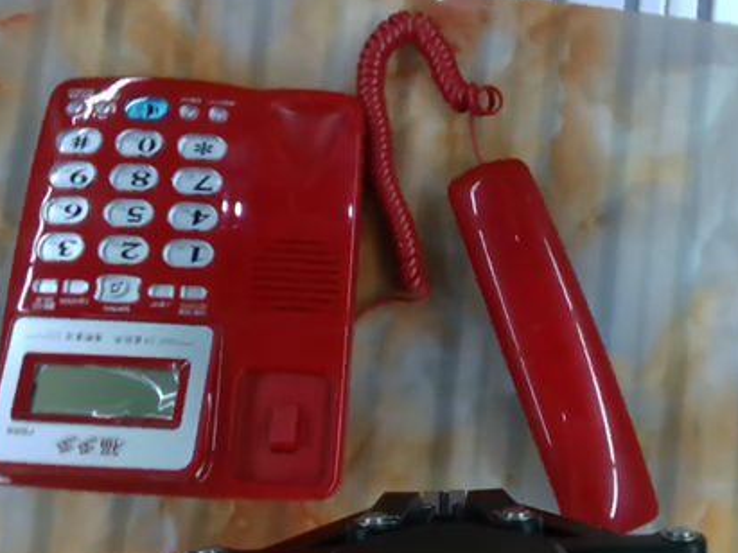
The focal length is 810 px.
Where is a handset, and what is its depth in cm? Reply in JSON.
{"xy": [553, 349], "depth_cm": 39.1}
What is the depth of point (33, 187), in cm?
39.6
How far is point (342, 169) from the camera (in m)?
0.404
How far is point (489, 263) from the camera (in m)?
0.400
